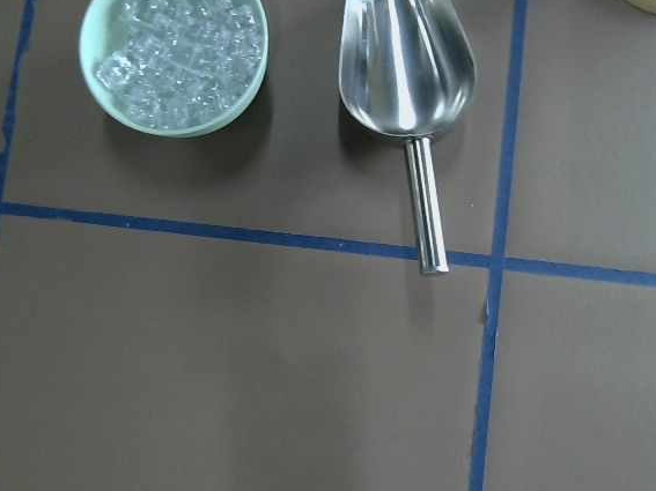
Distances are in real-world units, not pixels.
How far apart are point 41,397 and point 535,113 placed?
0.441 meters

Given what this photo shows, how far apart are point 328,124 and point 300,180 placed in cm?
5.0

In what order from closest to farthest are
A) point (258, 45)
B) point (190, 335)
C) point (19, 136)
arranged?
point (258, 45)
point (190, 335)
point (19, 136)

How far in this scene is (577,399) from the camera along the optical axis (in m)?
0.383

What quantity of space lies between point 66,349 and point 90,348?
20 mm

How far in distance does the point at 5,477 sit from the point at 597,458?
446 mm

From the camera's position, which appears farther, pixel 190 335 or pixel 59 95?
pixel 59 95

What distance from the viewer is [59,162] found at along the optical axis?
43.9 centimetres

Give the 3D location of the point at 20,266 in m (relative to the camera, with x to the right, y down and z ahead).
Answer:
(-0.245, 0.017, 0.433)

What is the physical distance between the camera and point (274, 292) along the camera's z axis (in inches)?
16.21

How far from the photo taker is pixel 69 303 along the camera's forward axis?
16.79 inches

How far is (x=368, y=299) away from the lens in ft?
1.327

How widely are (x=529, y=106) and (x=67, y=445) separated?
1.443ft

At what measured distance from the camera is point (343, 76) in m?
0.384

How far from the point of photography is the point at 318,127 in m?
0.421

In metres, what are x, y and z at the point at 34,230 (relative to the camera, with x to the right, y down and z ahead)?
(-0.235, -0.012, 0.435)

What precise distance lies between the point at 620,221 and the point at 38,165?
45.6cm

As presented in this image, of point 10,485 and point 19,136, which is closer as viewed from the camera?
point 10,485

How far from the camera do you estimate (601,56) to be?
15.94 inches

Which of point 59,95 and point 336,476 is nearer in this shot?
point 336,476

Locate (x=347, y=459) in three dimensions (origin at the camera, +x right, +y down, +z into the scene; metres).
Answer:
(0.015, 0.159, 0.395)

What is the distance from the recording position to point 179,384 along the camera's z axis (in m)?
0.412

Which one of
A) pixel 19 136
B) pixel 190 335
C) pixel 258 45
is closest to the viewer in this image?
pixel 258 45
